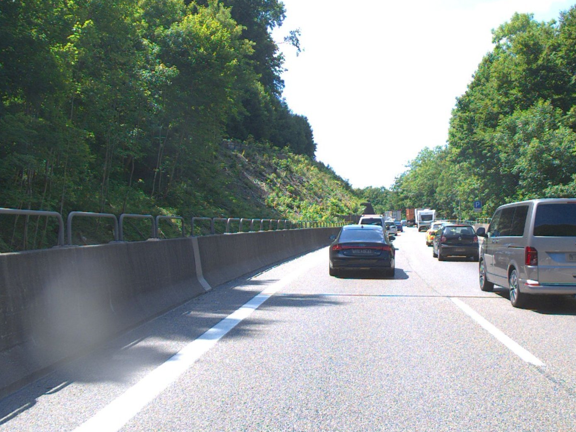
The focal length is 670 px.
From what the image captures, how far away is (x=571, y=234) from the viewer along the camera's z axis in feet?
36.4

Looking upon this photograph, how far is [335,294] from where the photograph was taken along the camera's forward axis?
1412cm

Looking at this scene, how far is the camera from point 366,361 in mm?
7386

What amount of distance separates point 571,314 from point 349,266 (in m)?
7.59

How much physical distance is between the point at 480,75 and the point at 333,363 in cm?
6488

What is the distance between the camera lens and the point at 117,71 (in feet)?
156

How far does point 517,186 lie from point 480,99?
51.0 ft

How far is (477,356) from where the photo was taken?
759cm

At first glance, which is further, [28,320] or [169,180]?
[169,180]

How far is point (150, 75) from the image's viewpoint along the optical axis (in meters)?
47.9

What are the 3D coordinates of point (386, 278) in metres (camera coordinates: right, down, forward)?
(2.65, 1.62, 18.06)

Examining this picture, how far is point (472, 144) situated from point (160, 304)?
5917 cm

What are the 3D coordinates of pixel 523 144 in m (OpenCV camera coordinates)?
(18.28, -5.29, 51.17)

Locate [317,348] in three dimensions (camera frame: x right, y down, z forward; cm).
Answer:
(35, 153, 808)

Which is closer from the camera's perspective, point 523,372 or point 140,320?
point 523,372

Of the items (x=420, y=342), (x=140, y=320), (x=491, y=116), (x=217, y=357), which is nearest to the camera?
(x=217, y=357)

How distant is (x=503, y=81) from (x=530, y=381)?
55568 mm

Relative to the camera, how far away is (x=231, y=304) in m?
12.5

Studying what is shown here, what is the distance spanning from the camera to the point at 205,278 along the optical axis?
14.7 meters

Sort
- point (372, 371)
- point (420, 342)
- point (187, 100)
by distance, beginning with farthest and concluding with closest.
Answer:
point (187, 100)
point (420, 342)
point (372, 371)

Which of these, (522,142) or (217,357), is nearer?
(217,357)

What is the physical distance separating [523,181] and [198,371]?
4995 cm

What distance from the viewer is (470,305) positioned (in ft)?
40.3
